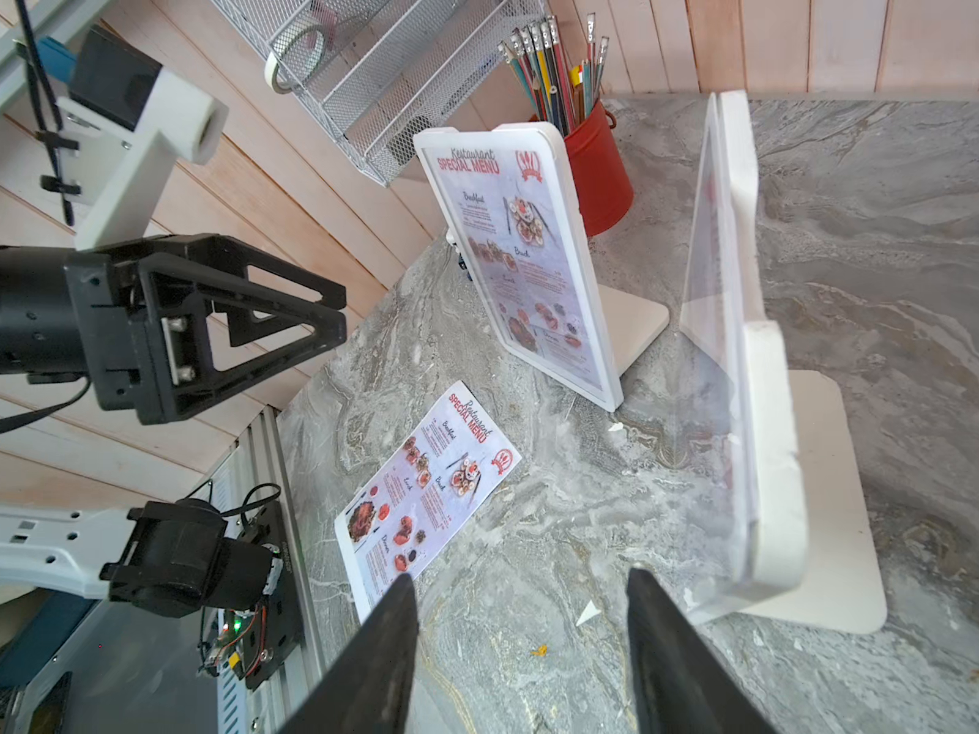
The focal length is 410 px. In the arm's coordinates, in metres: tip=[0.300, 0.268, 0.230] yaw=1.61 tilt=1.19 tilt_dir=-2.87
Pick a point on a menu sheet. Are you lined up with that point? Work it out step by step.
Menu sheet: at (494, 181)
Where the gripper would land, going straight down: (710, 666)
Offset right in the image ≈ -0.041 m
Offset up in the image ≈ 0.245 m
Image right, in the arm's axes = (cos(yaw), sin(yaw)) = (cos(1.61), sin(1.61)) = (-0.039, 0.999)
Image up, in the arm's axes = (-sin(yaw), cos(yaw)) = (-0.999, -0.039)
Move = offset right × image right + offset up × image up = -0.041 × (-0.039, 0.999) + 0.245 × (-0.999, -0.039) = (-0.243, -0.051) m
Target = tip + move = (0.300, 0.268) + (-0.243, -0.051) = (0.057, 0.217) m
Length of the move = √((-0.243)² + (-0.051)²) = 0.248 m
Lined up (within 0.02 m)? 0.248 ≥ 0.02, so no
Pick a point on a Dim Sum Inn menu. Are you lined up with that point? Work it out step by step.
Dim Sum Inn menu: at (457, 457)
Where the gripper would land, going straight down: (710, 666)
Offset right in the image ≈ -0.207 m
Offset up in the image ≈ 0.174 m
Image right, in the arm's axes = (cos(yaw), sin(yaw)) = (cos(1.61), sin(1.61)) = (-0.039, 0.999)
Image up, in the arm's axes = (-sin(yaw), cos(yaw)) = (-0.999, -0.039)
Move = offset right × image right + offset up × image up = -0.207 × (-0.039, 0.999) + 0.174 × (-0.999, -0.039) = (-0.166, -0.214) m
Target = tip + move = (0.300, 0.268) + (-0.166, -0.214) = (0.134, 0.054) m
Length of the move = √((-0.166)² + (-0.214)²) = 0.271 m
Lined up (within 0.02 m)? 0.271 ≥ 0.02, so no
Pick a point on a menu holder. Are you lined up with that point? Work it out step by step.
Menu holder: at (568, 325)
Where the gripper would land, going straight down: (710, 666)
Offset right in the image ≈ -0.039 m
Offset up in the image ≈ 0.203 m
Image right, in the arm's axes = (cos(yaw), sin(yaw)) = (cos(1.61), sin(1.61)) = (-0.039, 0.999)
Image up, in the arm's axes = (-sin(yaw), cos(yaw)) = (-0.999, -0.039)
Move = offset right × image right + offset up × image up = -0.039 × (-0.039, 0.999) + 0.203 × (-0.999, -0.039) = (-0.201, -0.047) m
Target = tip + move = (0.300, 0.268) + (-0.201, -0.047) = (0.099, 0.221) m
Length of the move = √((-0.201)² + (-0.047)²) = 0.206 m
Lined up (within 0.02 m)? 0.206 ≥ 0.02, so no
